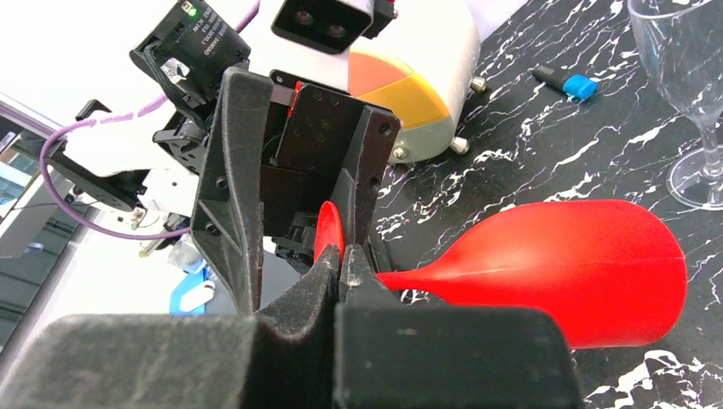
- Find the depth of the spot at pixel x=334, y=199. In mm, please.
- 220 millimeters.
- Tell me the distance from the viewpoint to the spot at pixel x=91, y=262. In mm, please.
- 2021 millimeters.
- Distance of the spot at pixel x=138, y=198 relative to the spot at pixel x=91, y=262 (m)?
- 1.978 meters.
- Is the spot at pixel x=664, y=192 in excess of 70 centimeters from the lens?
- No.
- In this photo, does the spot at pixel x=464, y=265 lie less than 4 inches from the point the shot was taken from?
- No.
